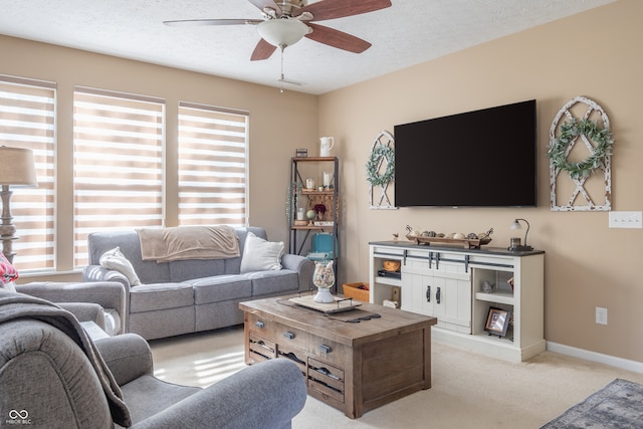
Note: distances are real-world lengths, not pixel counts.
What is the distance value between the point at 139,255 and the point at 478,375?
3184mm

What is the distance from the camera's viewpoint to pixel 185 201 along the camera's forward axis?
500 cm

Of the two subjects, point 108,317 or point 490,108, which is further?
point 490,108

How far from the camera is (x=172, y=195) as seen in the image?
488cm

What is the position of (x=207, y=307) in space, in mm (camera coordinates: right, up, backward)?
(-1030, -844, -4000)

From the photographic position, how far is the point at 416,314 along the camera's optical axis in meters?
2.89

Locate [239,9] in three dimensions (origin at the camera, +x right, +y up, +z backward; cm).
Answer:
(-63, 158, -341)

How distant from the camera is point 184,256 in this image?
4469mm

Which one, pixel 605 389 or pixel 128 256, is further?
pixel 128 256

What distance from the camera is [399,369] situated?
105 inches

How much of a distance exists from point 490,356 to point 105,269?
324 centimetres

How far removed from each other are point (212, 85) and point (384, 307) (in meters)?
3.45

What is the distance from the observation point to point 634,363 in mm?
3195

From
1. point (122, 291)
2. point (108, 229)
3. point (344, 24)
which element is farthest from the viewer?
point (108, 229)

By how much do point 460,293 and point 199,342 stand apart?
230cm

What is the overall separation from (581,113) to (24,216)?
15.9 ft

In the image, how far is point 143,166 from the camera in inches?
185

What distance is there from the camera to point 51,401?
0.87 m

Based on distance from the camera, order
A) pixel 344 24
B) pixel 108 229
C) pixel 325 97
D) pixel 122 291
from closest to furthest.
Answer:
pixel 122 291 → pixel 344 24 → pixel 108 229 → pixel 325 97

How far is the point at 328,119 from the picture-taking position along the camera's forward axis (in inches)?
236

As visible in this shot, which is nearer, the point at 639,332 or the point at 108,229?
the point at 639,332

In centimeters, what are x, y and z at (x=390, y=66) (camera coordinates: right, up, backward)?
(76, 162, -486)

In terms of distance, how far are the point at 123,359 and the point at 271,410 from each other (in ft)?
2.69
